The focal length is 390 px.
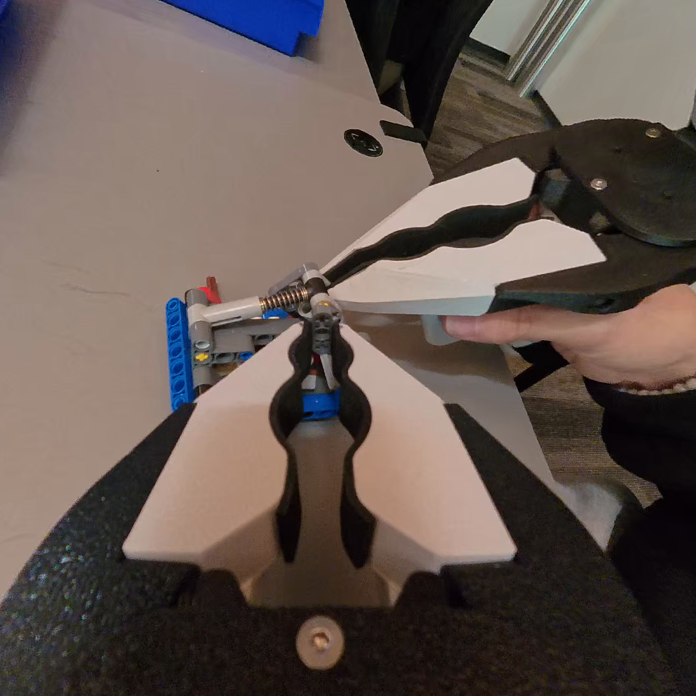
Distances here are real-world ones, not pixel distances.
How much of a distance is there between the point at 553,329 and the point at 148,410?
17.2 cm

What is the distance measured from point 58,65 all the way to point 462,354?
30.6 cm

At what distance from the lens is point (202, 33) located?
39.8cm

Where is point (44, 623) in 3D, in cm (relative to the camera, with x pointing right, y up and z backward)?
(-4.2, -3.9, -5.0)

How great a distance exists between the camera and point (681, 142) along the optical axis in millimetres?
171

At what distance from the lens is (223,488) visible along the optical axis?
7.2 centimetres

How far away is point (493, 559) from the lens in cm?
6.3

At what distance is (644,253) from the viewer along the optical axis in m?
0.148

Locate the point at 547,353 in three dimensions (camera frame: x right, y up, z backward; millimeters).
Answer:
(123, -5, -254)

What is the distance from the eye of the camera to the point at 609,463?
1370 mm

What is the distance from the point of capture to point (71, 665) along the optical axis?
45 millimetres

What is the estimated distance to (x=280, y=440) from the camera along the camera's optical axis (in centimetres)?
8.7

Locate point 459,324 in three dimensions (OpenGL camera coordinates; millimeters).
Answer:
(47, 9, -174)

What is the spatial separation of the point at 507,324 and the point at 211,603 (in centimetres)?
15.3

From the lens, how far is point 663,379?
0.650ft

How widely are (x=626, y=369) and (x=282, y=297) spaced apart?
0.165m
